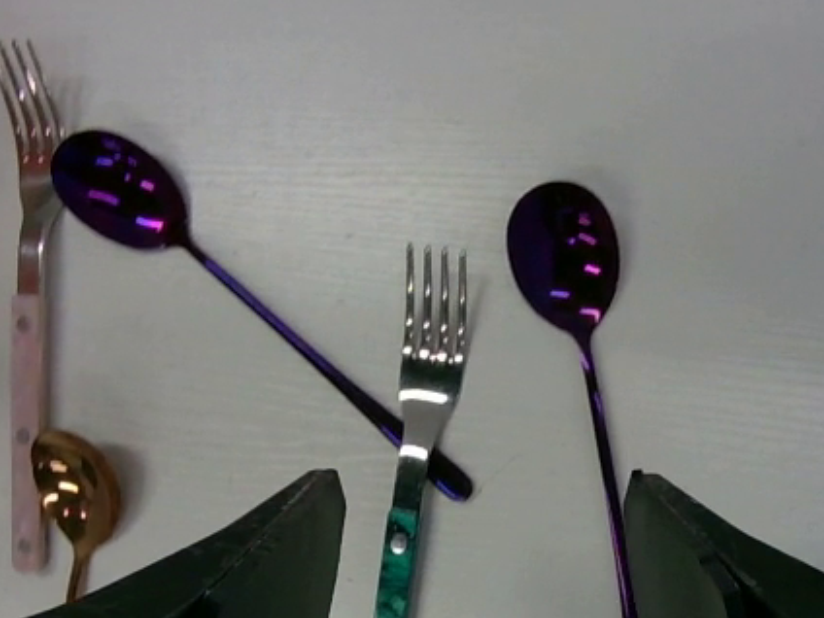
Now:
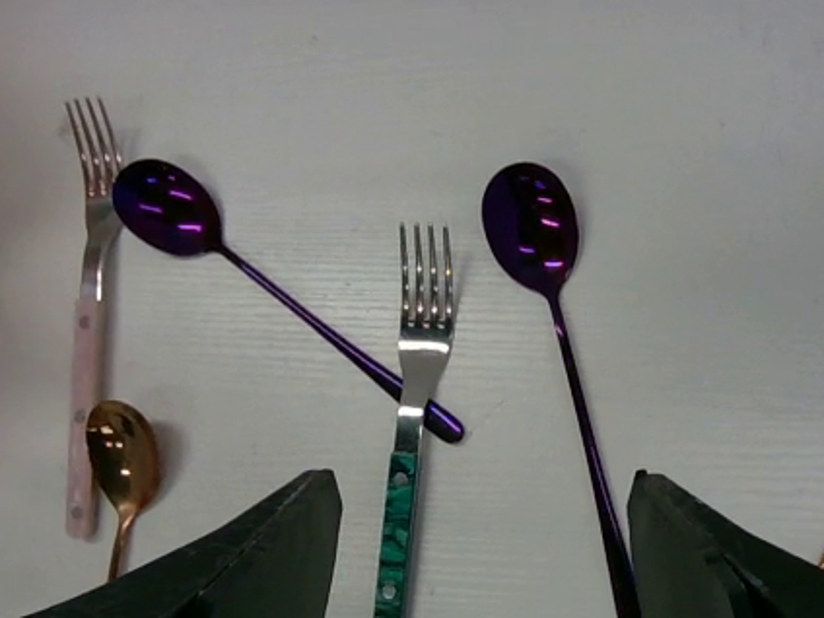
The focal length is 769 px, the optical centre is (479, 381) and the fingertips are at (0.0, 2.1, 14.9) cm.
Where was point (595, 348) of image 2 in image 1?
[628, 404]
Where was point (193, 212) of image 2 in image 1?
[154, 205]
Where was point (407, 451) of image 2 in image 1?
[407, 507]
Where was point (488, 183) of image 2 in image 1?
[517, 202]
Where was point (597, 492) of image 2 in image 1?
[620, 571]
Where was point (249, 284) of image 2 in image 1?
[221, 290]
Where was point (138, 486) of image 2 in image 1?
[95, 518]
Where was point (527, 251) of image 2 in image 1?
[561, 295]
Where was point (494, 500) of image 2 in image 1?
[503, 567]
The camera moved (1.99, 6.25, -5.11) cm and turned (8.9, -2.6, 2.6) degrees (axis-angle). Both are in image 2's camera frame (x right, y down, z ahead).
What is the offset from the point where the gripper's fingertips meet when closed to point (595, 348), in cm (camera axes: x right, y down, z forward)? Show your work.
Match in image 1: (628, 404)
Lens distortion: small
Without the rotation = (628, 404) rotated by (-8.9, 2.6, -2.6) degrees = (671, 518)
Disparity in y = 518 − 348 = 170 px
Pixels from centre = 518 − 381 = 137 px
Depth = (focal length × move down − pixels from centre × move ahead) ÷ disparity = (769 × 6.25 − 137 × (-5.11)) ÷ 170 = (4806.25 − (-700.07)) ÷ 170 = 5506.32 ÷ 170 = 32.4 cm
Right of the camera = (x − centre x) × depth ÷ focal length = (595 − 479) × 32.4 ÷ 769 = 4.9 cm
Down from the camera = (y − centre y) × depth ÷ focal length = (348 − 381) × 32.4 ÷ 769 = -1.4 cm
From the fingertips = (right, down, depth) − fingertips = (4.9, -1.4, 32.4) − (0.0, 2.1, 14.9) = (4.9, -3.5, 17.5) cm
Would the fingertips close on that exact spot? no
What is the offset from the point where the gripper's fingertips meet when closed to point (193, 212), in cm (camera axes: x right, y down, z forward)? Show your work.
Match in image 1: (154, 205)
Lens distortion: small
Without the rotation = (154, 205) rotated by (-8.9, 2.6, -2.6) degrees = (196, 343)
Disparity in y = 343 − 212 = 131 px
Pixels from centre = 343 − 381 = -38 px
Depth = (focal length × move down − pixels from centre × move ahead) ÷ disparity = (769 × 6.25 − (-38) × (-5.11)) ÷ 131 = (4806.25 − 194.18) ÷ 131 = 4612.07 ÷ 131 = 35.2 cm
Right of the camera = (x − centre x) × depth ÷ focal length = (193 − 479) × 35.2 ÷ 769 = -13.1 cm
Down from the camera = (y − centre y) × depth ÷ focal length = (212 − 381) × 35.2 ÷ 769 = -7.7 cm
From the fingertips = (right, down, depth) − fingertips = (-13.1, -7.7, 35.2) − (0.0, 2.1, 14.9) = (-13.1, -9.8, 20.3) cm
Would the fingertips close on that exact spot? no
